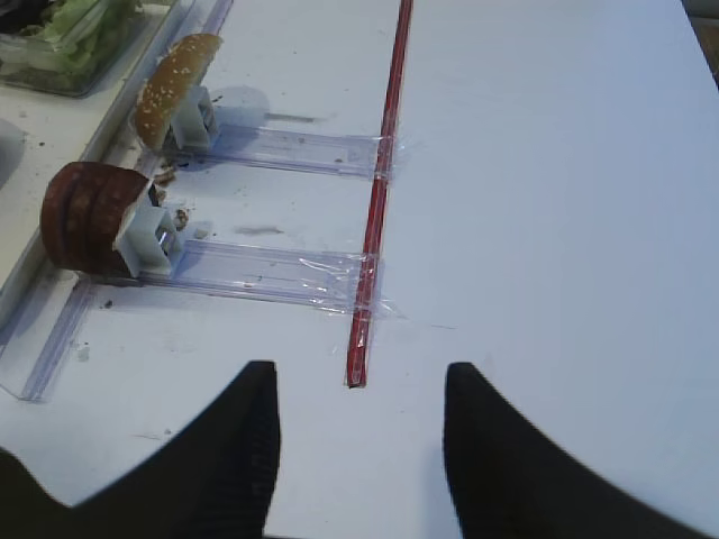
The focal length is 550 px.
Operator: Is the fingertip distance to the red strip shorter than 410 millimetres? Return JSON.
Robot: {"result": true}
